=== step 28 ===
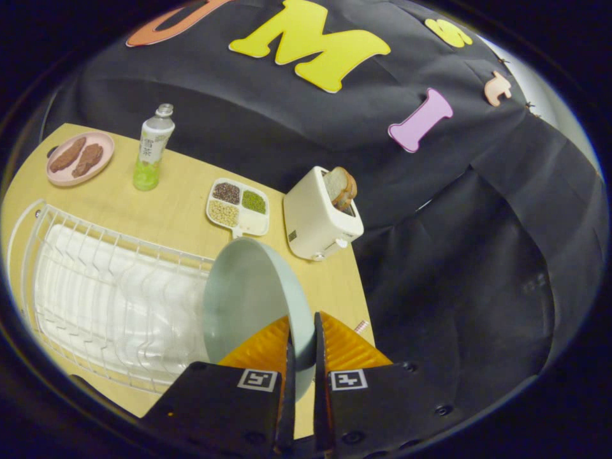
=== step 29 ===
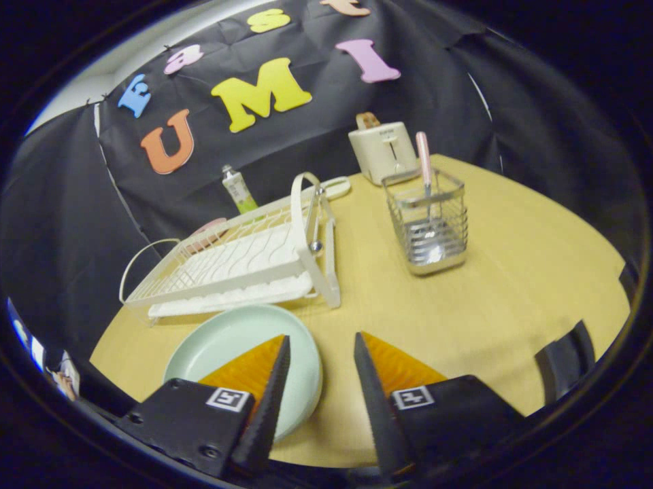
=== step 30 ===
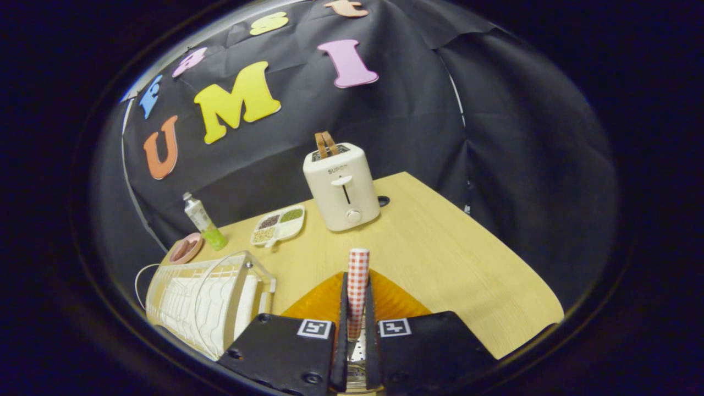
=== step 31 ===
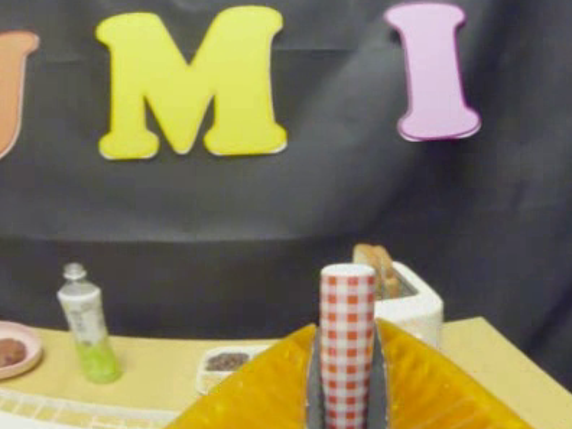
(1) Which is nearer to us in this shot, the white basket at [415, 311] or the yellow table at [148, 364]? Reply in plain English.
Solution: The white basket is the nearer one.
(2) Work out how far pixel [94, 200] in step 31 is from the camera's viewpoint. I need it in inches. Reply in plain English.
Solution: Somewhere near 31.8 in.
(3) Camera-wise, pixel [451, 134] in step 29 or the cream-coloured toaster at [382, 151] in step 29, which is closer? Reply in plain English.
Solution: That's the cream-coloured toaster at [382, 151] in step 29.
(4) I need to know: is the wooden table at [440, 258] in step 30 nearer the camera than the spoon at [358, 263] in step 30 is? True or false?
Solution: False
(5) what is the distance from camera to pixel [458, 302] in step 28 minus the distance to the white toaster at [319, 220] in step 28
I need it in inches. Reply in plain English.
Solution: Pixel [458, 302] in step 28 is farther by 6.5 in.
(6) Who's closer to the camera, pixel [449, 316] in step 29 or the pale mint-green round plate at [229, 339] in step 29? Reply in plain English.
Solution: I'd say pixel [449, 316] in step 29.
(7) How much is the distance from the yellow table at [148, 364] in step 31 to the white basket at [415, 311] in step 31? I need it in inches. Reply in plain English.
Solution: Somewhere around 17.1 in.
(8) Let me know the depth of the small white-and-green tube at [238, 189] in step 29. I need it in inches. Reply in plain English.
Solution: Depth: 22.0 in.
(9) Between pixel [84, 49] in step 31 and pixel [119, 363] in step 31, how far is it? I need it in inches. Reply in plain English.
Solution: It comes to 24.7 in.
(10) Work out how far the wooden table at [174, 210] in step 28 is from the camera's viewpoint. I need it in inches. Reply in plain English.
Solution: 14.6 in.
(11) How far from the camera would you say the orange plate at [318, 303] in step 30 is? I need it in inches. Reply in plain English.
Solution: It's about 3.6 in away.
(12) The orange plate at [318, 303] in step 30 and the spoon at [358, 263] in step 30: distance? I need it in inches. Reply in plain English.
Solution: Estimated: 1.6 in.
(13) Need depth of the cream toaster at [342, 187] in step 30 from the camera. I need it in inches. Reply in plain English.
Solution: Approximately 11.5 in.
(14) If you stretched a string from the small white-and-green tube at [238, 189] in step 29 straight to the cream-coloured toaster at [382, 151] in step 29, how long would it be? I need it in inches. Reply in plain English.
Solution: Roughly 15.5 in.
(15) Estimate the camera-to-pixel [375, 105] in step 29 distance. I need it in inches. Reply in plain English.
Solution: Close to 23.9 in.
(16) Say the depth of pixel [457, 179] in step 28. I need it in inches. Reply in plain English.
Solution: Estimated at 29.0 in.
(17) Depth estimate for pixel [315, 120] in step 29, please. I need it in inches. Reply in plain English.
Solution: Depth: 25.8 in.
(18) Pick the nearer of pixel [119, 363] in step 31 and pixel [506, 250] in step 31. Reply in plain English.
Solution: Pixel [119, 363] in step 31.
